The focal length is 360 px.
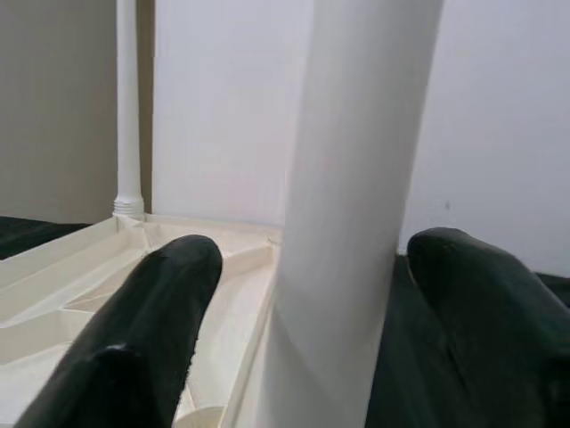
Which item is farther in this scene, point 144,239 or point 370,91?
point 144,239

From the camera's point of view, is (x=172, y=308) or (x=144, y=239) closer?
(x=172, y=308)

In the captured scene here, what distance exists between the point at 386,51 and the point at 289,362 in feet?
0.263

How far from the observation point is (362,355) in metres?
0.096

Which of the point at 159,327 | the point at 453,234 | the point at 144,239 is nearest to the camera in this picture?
the point at 159,327

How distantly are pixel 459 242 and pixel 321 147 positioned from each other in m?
0.039

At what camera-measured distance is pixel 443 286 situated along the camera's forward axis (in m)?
0.080

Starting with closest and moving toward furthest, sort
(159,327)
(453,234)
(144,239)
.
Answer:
1. (159,327)
2. (453,234)
3. (144,239)

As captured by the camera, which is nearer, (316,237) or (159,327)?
(159,327)

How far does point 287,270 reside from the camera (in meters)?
0.096

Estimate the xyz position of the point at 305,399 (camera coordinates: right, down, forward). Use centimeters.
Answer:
(0.5, 5.0, 9.5)

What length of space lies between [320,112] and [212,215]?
1.805 ft

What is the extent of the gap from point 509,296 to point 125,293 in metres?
0.070

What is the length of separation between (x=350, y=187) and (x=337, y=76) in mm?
27

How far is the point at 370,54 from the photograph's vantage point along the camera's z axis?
3.23 inches

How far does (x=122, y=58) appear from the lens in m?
0.589

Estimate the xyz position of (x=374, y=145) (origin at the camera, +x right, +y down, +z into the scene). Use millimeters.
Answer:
(20, -14, 81)

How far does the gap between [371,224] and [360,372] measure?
1.62 inches

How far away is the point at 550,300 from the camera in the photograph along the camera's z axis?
6.0cm

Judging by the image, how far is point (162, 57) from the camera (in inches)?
24.36

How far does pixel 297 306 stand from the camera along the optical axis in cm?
9.3

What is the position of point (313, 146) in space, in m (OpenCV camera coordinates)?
(0.007, -0.016, 0.090)

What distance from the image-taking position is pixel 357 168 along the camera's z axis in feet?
0.283
